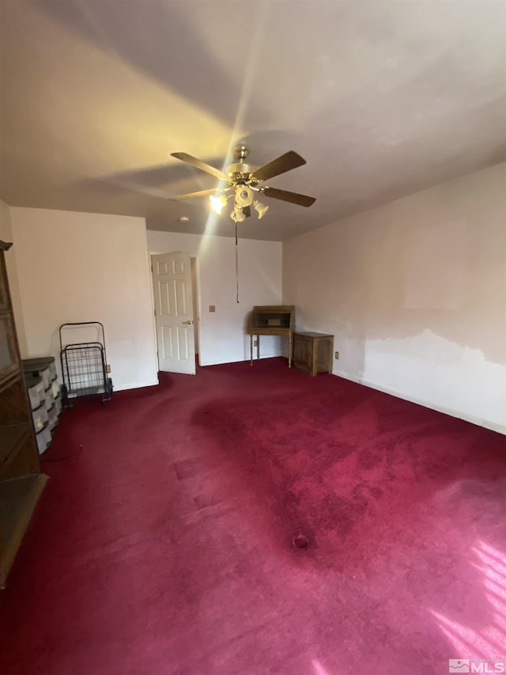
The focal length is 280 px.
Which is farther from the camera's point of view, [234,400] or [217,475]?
[234,400]

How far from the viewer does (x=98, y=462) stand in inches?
92.8

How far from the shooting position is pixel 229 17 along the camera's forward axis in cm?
112

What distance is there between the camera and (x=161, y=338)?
16.0 ft

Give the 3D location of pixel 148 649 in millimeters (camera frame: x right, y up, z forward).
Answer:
(-424, -1262, 1120)

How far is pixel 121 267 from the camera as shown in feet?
12.7

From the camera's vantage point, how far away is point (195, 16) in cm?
110

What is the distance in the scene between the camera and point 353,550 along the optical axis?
1.54m

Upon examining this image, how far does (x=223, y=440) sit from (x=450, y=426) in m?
2.33

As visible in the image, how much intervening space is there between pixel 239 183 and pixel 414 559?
2597 mm

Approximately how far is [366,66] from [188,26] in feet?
2.81

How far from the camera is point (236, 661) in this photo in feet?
3.55

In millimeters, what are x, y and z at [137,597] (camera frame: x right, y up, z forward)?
(-552, -1235, 1317)

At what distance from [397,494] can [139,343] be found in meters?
3.62

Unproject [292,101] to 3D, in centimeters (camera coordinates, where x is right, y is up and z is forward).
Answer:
(23, 136, 159)

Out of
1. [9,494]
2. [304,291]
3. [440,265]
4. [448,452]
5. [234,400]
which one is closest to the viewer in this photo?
[9,494]

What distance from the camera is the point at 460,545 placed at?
5.15 feet

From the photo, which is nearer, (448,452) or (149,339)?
(448,452)

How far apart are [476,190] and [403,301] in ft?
4.23

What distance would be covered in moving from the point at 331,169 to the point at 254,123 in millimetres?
1018

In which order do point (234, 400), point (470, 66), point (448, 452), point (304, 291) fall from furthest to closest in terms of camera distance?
point (304, 291) > point (234, 400) > point (448, 452) > point (470, 66)

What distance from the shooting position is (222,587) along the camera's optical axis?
53.5 inches

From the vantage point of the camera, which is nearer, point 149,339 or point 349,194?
point 349,194
